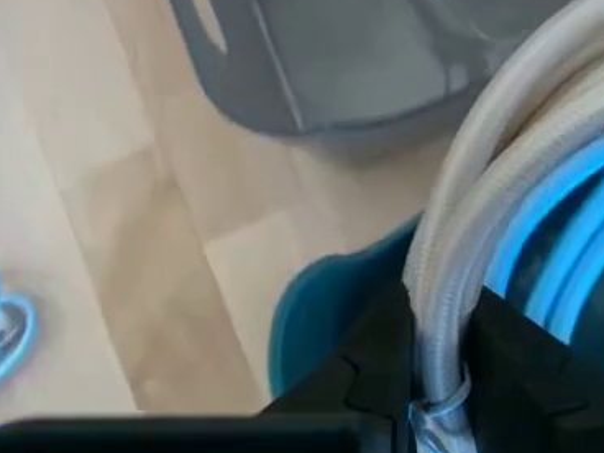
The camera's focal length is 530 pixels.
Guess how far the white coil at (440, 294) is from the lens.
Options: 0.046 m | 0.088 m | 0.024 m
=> 0.088 m
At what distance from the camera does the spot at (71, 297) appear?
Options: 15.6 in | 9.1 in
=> 9.1 in
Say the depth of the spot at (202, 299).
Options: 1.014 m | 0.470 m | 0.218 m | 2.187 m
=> 0.218 m
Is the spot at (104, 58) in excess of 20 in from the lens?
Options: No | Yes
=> No
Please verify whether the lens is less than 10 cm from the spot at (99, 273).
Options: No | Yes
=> No
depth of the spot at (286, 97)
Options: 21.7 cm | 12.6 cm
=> 21.7 cm
